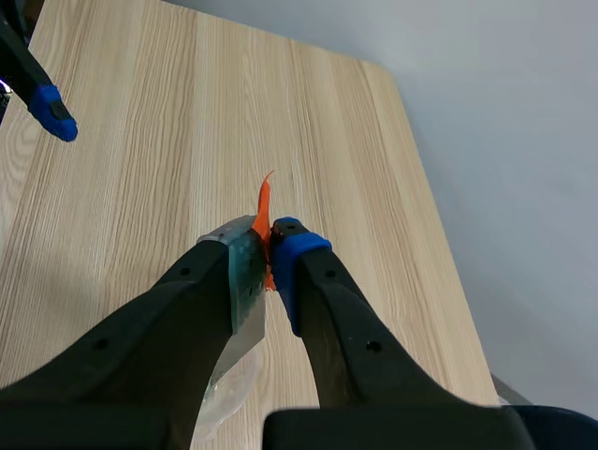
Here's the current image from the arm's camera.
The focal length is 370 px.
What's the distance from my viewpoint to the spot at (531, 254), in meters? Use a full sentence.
In camera coordinates, the spot at (531, 254) has a depth of 0.834 m.
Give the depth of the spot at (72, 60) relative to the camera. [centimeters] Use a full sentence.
In camera coordinates, the spot at (72, 60) has a depth of 47.3 cm.
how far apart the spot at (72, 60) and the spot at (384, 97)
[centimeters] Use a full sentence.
Measured in 3D, the distance from the spot at (72, 60) to the spot at (384, 97) is 50.3 cm.
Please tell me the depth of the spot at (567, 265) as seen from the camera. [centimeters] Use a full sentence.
From where the picture was taken, the spot at (567, 265) is about 80.5 cm away.
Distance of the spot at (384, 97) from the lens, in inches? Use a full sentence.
The spot at (384, 97) lies at roughly 27.0 in from the camera.
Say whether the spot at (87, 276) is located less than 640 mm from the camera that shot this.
Yep.
